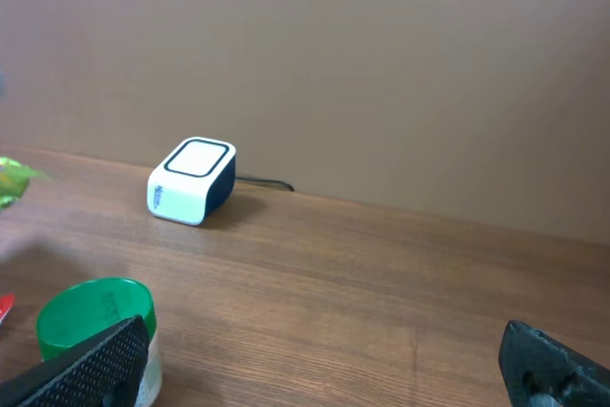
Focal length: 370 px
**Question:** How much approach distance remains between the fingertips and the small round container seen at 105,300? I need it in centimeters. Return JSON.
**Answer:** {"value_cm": 11.6}

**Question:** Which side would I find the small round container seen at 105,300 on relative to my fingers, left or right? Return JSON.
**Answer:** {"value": "left"}

